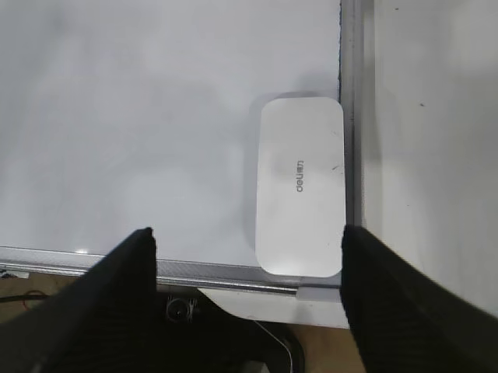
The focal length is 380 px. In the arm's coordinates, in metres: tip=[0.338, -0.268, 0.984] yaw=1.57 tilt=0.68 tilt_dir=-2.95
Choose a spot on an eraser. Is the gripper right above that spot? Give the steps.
Eraser: pixel (303, 186)
Going straight down, the gripper lands at: (274, 259)
Offset right in the image ≈ 0.021 m
Offset up in the image ≈ 0.048 m
Image right, in the arm's axes = (cos(yaw), sin(yaw)) = (cos(1.57), sin(1.57)) = (0.001, 1.000)
Image up, in the arm's axes = (-sin(yaw), cos(yaw)) = (-1.000, 0.001)
Move = offset right × image right + offset up × image up = 0.021 × (0.001, 1.000) + 0.048 × (-1.000, 0.001) = (-0.048, 0.021) m
Goal = tip + move = (0.338, -0.268) + (-0.048, 0.021) = (0.290, -0.247) m
Length of the move = √((-0.048)² + 0.021²) = 0.052 m
Lined up (within 0.02 m)? 0.052 ≥ 0.02, so no
